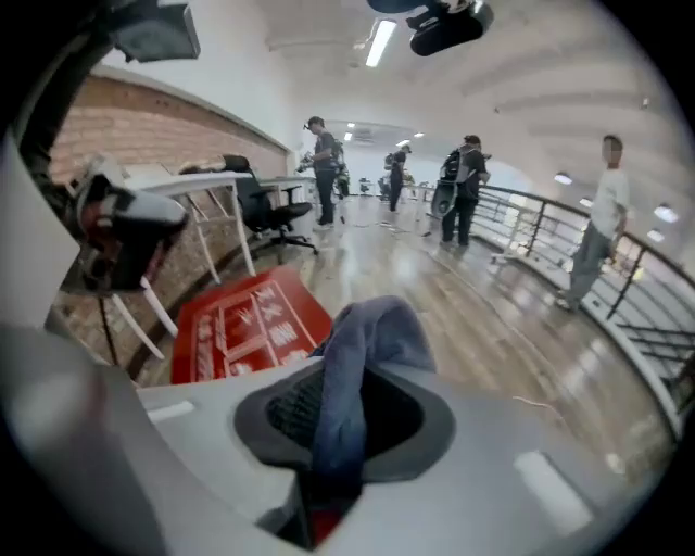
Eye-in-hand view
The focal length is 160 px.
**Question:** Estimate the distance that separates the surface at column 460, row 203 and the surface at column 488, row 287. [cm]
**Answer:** 120.0 cm

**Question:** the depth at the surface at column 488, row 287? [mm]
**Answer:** 1224 mm

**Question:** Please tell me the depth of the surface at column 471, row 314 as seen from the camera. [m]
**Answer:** 0.946 m

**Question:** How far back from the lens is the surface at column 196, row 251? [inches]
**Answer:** 40.4 in

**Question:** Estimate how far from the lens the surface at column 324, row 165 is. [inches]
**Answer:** 77.0 in

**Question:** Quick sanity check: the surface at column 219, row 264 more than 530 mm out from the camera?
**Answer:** yep

